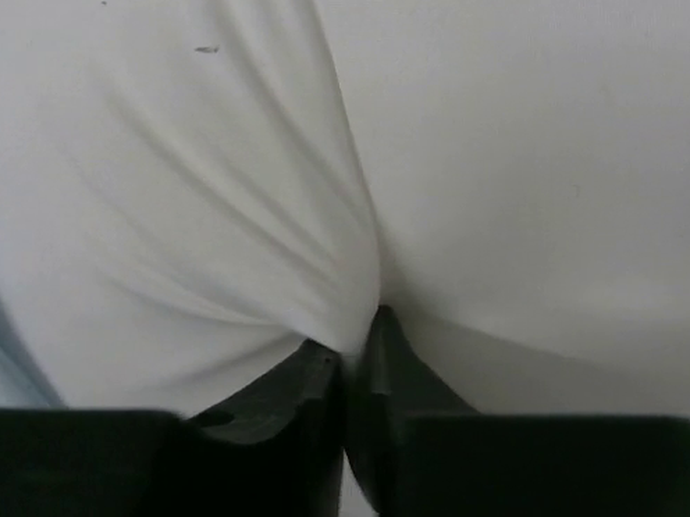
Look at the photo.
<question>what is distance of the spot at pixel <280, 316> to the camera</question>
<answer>Depth: 124 mm.</answer>
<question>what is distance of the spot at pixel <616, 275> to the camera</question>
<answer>Depth: 98 mm.</answer>
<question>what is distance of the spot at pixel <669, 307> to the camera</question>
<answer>Depth: 98 mm.</answer>
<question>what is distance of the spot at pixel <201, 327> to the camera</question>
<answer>Depth: 137 mm.</answer>
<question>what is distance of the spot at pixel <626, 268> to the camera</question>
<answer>Depth: 97 mm.</answer>
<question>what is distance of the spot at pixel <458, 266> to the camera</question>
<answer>Depth: 110 mm.</answer>
